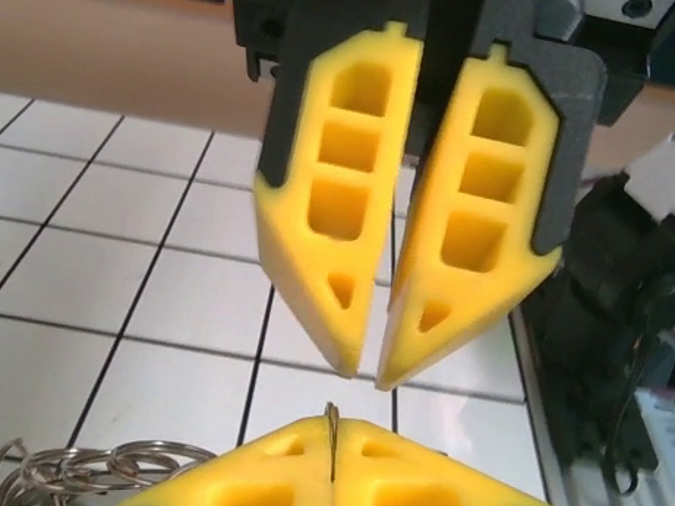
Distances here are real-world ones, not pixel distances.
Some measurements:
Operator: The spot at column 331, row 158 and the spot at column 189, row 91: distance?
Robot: 0.63 metres
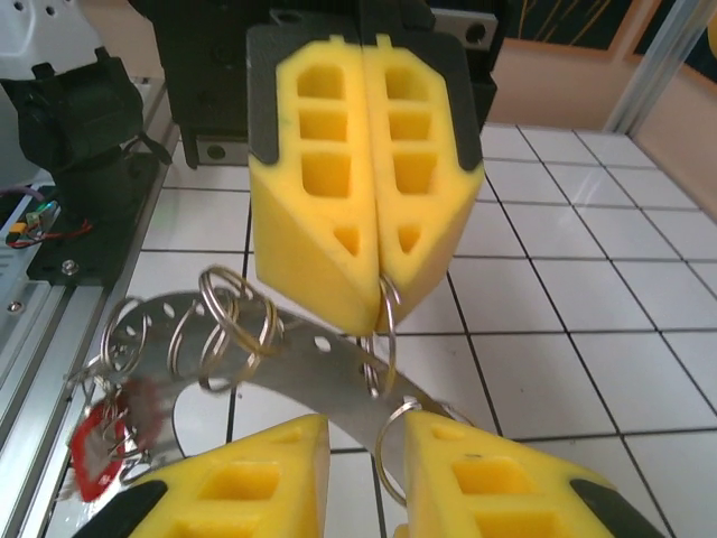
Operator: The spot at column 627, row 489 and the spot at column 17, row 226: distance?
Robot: 0.55 metres
